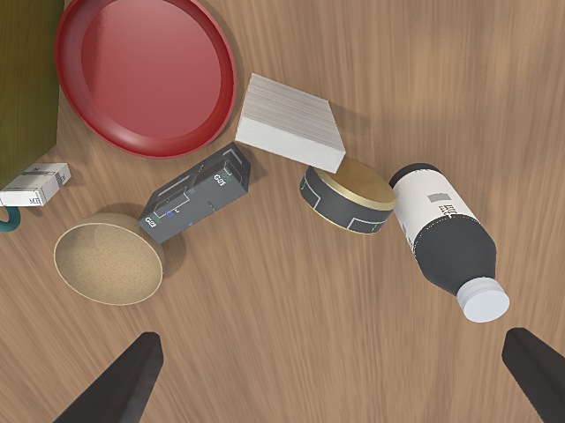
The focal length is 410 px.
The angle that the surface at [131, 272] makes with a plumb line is 44°.
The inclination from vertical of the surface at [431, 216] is 0°.
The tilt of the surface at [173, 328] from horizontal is 0°.
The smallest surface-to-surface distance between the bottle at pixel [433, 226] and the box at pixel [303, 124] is 9.8 centimetres.
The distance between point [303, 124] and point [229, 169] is 8.6 centimetres.
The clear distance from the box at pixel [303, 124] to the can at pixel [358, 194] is 2.5 centimetres.
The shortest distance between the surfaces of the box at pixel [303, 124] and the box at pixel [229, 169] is 5.0 centimetres.
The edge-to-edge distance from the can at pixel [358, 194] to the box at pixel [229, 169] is 4.6 centimetres.
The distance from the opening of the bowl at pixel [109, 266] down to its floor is 4.3 centimetres.
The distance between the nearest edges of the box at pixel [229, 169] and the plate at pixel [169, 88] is 1.4 centimetres.
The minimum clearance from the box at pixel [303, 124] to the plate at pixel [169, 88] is 0.8 centimetres.
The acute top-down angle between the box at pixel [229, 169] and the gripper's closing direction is 31°.
